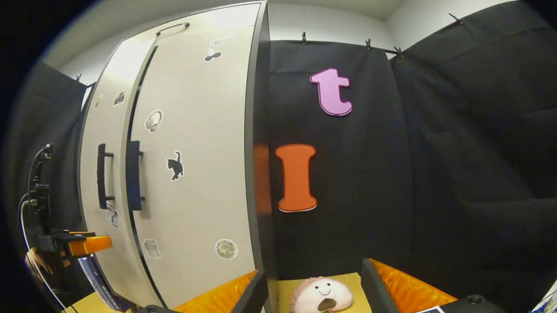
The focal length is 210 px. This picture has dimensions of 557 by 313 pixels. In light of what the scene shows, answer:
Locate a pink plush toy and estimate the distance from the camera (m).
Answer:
[320,297], 0.481 m

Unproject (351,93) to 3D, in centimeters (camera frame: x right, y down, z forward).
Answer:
(35.7, -37.3, 95.6)

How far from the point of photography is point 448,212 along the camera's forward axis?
0.614 m

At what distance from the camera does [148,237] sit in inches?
13.49

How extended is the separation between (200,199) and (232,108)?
207 millimetres

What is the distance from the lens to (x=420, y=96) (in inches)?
32.70

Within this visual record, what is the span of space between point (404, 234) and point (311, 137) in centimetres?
68.5

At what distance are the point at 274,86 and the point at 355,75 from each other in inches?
17.47

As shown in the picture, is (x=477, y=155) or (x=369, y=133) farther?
(x=369, y=133)

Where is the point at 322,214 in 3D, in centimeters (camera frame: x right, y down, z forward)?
(18.9, 28.4, 84.3)

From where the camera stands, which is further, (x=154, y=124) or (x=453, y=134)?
(x=453, y=134)

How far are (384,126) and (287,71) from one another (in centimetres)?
56.9

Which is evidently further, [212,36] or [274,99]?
[274,99]

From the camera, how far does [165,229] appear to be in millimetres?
348

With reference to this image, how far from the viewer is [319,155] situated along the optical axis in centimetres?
89.1

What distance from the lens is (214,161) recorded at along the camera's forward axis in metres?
0.376

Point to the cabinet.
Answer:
[196,201]

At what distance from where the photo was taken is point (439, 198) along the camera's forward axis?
2.216 feet

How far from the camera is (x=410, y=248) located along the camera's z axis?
757mm
